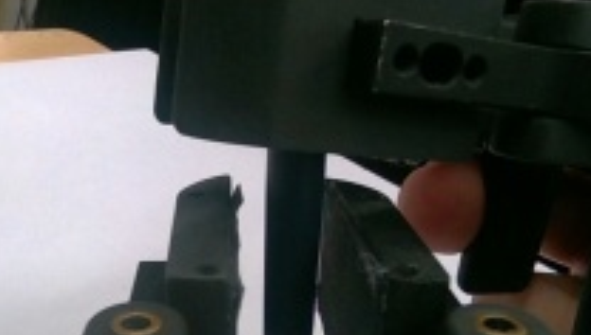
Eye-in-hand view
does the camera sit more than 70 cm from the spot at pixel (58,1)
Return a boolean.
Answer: True
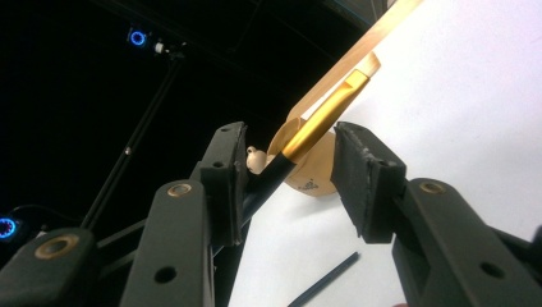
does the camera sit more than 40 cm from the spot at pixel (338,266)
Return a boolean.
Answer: False
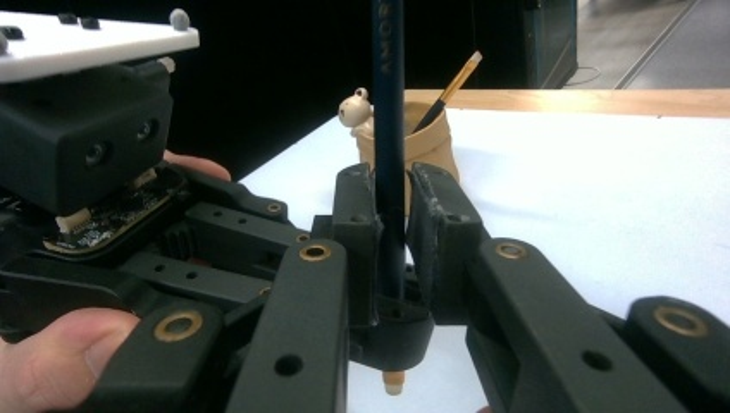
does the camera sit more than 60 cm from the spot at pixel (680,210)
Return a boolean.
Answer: False
